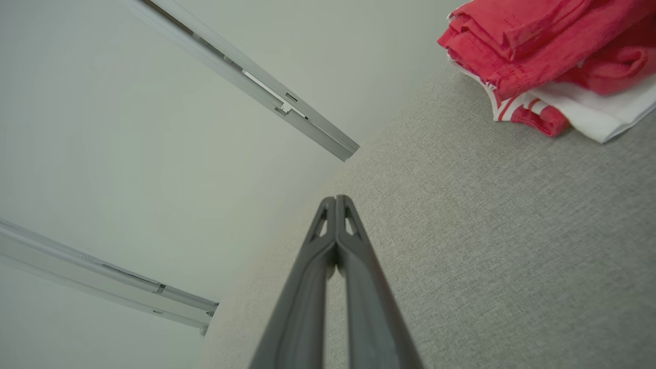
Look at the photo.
depth from camera for pixel x=262, y=28
Report lengths in millimetres.
Answer: 594
Which one is closer up, pixel x=393, y=192 or pixel x=219, y=225?
Answer: pixel x=393, y=192
What's the distance to pixel x=557, y=198 from the camera position? Report lengths in millimetres.
Answer: 152
distance pixel x=233, y=337 and pixel x=393, y=192
Report lengths in millimetres.
Answer: 386
Measure how far pixel x=190, y=281 and pixel x=110, y=258 are from each other. Report lengths in millimetres.
Answer: 341
What is the direct line distance between pixel x=219, y=225 and pixel x=262, y=28? Report lengths in millimetres.
Answer: 682
camera to pixel x=233, y=337 distance pls
Report lengths in millimetres.
Answer: 435
